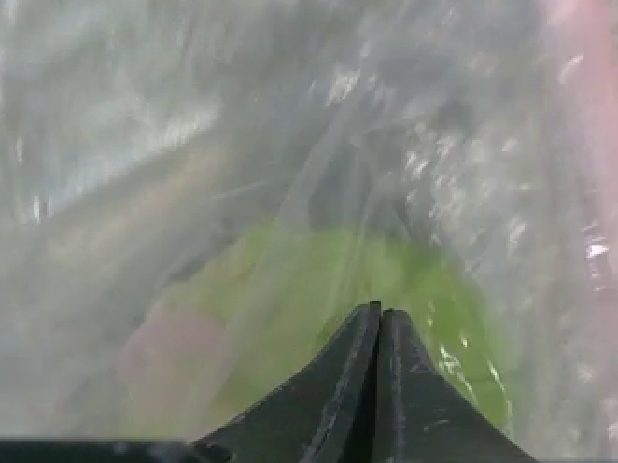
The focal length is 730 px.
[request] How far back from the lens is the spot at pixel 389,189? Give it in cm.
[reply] Around 23.7cm.
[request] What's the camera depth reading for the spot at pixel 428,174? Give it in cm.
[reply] Around 23.7cm.
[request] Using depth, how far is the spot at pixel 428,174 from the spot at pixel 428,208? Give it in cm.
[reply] Around 1.1cm.
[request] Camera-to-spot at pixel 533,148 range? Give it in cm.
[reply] Around 23.8cm.
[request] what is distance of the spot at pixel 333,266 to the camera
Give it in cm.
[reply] Around 23.9cm.
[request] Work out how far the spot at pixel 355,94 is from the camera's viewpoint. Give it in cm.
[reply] Around 23.2cm.
